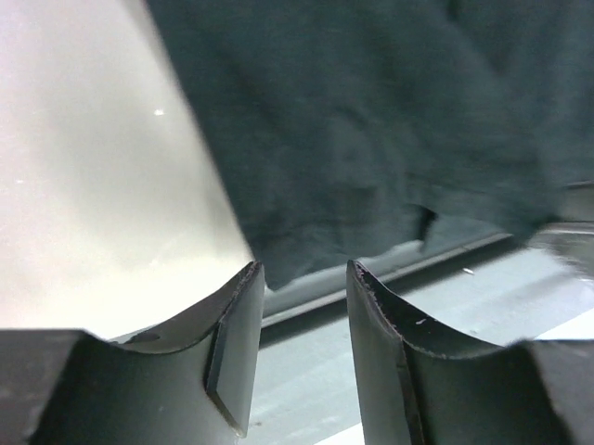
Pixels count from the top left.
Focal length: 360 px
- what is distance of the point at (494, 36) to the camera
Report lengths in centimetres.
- approx. 14.7 centimetres
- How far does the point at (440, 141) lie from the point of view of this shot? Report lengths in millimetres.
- approx. 162 millimetres
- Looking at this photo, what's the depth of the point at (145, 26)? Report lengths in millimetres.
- approx. 108 millimetres
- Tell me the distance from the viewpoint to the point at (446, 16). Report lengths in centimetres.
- approx. 13.6 centimetres
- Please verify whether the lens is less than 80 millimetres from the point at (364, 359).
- no
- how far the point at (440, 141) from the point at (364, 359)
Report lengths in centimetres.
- approx. 10.5 centimetres
